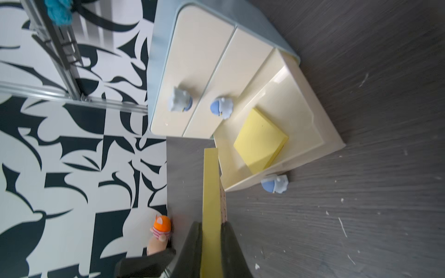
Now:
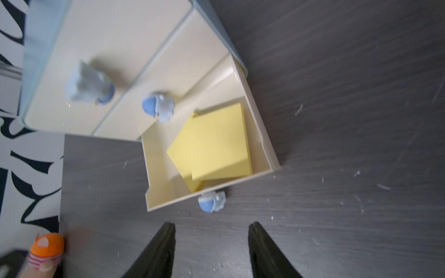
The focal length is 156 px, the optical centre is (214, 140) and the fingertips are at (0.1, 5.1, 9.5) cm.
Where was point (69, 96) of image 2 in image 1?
[170, 108]
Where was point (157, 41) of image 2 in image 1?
[214, 60]
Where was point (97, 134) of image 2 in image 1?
[185, 134]
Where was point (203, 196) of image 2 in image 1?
[264, 178]
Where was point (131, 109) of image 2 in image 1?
[204, 113]
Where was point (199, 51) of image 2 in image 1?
[246, 56]
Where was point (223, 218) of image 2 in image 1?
[288, 202]
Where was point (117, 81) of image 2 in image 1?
[193, 95]
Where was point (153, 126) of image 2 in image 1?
[221, 124]
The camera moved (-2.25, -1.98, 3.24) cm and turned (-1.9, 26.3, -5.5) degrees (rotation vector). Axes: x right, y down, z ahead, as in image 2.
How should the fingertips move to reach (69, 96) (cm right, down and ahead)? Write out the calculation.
Match in image 1: (170, 108)
Lens distortion: small, but non-square pixels can throw off triangulation
Estimated depth ≈ 10.7 cm
Right of the camera ≈ -9.9 cm
Down from the camera ≈ -2.8 cm
Offset = (right, down, depth) - fingertips = (-9.9, -2.8, 10.7) - (0.1, 5.1, 9.5) = (-10.0, -7.9, 1.2) cm
Between the fingers? no
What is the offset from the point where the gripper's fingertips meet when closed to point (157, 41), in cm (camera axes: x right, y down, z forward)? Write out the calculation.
Match in image 1: (214, 60)
Lens distortion: small
Without the rotation = (214, 60) rotated by (1.9, -26.3, 5.5) degrees = (146, 41)
Shift in x = 146 - 157 = -11 px
Pixels from centre = 146 - 214 = -68 px
Depth = (focal length · move right - pixels from centre · move ahead) / shift = (156 · (-2.25) - (-68) · 3.24) / (-11) = (-351 - (-220.32)) / (-11) = -130.68 / (-11) = 11.9 cm
Right of the camera ≈ -4.4 cm
Down from the camera ≈ -7.1 cm
Offset = (right, down, depth) - fingertips = (-4.4, -7.1, 11.9) - (0.1, 5.1, 9.5) = (-4.5, -12.2, 2.4) cm
Between the fingers? no
